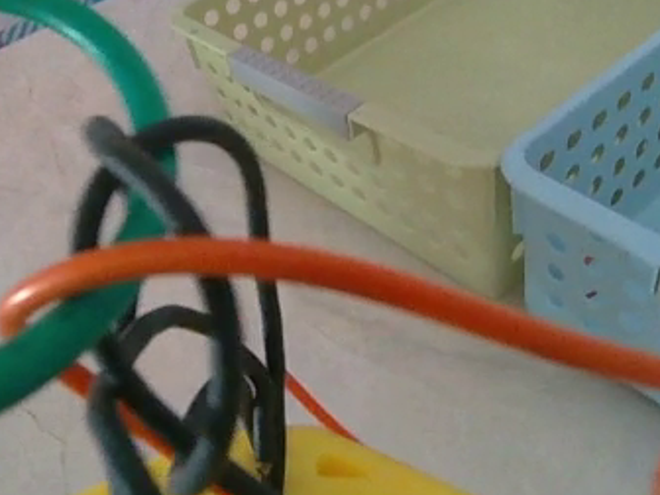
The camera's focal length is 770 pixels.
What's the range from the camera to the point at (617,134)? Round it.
About 12 in from the camera.
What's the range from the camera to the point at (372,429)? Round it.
About 12 in from the camera.
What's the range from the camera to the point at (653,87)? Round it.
About 12 in from the camera.
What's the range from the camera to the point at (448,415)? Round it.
About 12 in from the camera.
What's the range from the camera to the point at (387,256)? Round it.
About 14 in from the camera.
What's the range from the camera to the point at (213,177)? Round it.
About 16 in from the camera.
